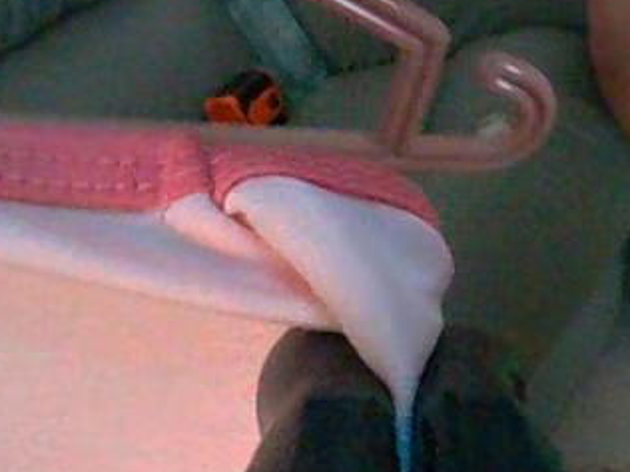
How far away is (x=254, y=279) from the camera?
3.39 inches

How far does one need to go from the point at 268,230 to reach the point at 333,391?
0.020 m

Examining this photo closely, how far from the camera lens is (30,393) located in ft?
0.365

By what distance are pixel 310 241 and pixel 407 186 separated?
18 millimetres

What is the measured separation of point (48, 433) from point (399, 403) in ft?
0.203

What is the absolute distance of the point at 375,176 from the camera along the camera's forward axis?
0.089 metres

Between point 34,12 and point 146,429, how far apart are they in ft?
3.125

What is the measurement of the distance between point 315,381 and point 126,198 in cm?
3.2

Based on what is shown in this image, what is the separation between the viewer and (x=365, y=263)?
0.079 metres

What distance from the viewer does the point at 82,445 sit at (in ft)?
0.366

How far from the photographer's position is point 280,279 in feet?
0.279

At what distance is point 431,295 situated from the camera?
85mm

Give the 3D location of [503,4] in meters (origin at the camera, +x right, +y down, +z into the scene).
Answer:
(0.203, -0.248, 0.894)

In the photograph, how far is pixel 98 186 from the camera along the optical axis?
9.0 centimetres

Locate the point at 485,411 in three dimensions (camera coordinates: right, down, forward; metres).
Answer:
(0.015, 0.015, 0.069)

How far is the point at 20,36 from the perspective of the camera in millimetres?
963

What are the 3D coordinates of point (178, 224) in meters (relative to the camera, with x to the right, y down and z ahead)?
(-0.015, -0.001, 0.088)
